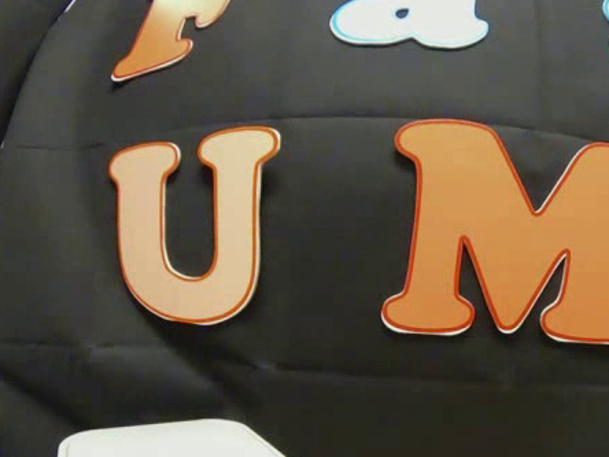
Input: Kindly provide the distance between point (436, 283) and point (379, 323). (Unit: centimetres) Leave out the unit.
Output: 9.5
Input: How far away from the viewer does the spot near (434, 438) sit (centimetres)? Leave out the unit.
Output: 51.7
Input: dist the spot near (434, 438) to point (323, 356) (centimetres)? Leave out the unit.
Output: 20.5
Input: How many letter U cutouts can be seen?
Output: There is one letter U cutout.
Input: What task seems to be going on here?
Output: Possibly putting up or viewing a letter display
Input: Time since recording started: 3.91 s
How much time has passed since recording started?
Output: 3.91 s
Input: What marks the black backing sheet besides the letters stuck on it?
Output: Faint horizontal creases
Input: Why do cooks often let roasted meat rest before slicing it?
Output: Resting helps the meat hold on to more of its juices when it is cut.
